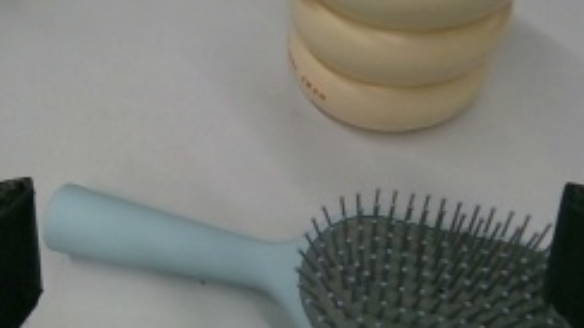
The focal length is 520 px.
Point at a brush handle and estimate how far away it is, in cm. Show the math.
Location: (104, 228)
Edges: (46, 212), (269, 276)
Span in the image = √((269 − 46)² + (276 − 212)²) = 232 px
Physical span ≈ 9.9 cm
Distance from the camera = focal length × physical span ÷ span in the image = 520 × 9.9 ÷ 232 = 22.2 cm
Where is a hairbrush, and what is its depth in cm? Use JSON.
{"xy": [405, 281], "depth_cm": 19.2}
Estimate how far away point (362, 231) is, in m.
0.209
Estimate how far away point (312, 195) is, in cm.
24.8
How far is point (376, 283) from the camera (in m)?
0.193
